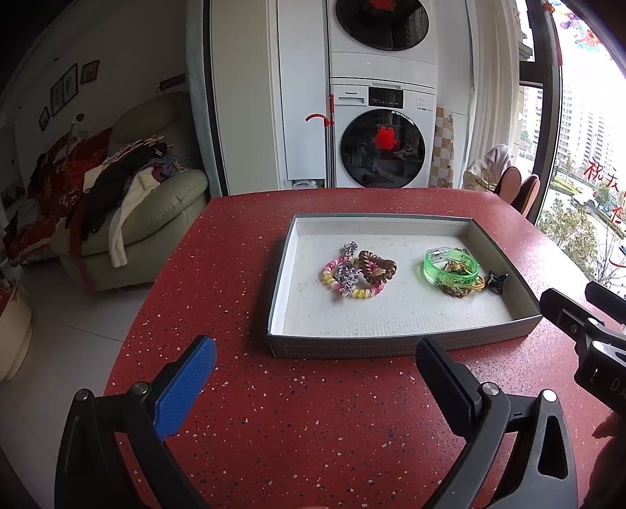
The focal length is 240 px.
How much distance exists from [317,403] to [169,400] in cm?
13.3

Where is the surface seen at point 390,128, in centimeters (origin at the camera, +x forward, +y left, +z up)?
(110.0, -40.4, 74.7)

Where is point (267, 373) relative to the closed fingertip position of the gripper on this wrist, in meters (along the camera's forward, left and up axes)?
(0.061, 0.041, -0.057)

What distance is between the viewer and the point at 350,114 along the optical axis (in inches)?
42.33

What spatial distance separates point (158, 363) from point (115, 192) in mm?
1000

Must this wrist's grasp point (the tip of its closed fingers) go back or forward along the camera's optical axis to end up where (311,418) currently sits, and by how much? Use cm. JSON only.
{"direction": "forward", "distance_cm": 2.9}

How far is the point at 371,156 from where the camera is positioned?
1210 mm

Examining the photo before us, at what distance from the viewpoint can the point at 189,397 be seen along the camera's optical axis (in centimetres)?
7.6

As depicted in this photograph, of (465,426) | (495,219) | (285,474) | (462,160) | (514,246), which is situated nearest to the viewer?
(465,426)

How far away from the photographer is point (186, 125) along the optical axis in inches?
42.42

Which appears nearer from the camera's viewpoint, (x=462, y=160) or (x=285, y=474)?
(x=285, y=474)

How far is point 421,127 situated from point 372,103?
30.7cm

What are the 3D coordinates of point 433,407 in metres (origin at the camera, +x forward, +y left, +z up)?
(0.155, -0.096, -0.114)

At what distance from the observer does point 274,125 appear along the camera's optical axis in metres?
0.899

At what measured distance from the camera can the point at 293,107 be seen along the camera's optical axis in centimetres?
109.2

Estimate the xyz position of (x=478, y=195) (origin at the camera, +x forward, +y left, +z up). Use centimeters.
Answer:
(50.3, -42.3, 18.7)

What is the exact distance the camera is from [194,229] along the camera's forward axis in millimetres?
408

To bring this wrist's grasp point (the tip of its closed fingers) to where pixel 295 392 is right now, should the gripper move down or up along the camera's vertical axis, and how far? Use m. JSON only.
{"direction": "down", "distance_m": 0.067}

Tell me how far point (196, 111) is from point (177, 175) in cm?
31.4

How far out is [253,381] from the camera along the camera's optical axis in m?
0.186

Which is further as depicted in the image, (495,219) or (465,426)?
(495,219)

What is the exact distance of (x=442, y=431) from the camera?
137 mm

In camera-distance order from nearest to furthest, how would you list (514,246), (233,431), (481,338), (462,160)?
(233,431) → (481,338) → (514,246) → (462,160)

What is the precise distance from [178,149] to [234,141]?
0.448 m

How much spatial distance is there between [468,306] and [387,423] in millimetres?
161

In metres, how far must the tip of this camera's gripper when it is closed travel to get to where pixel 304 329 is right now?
0.098
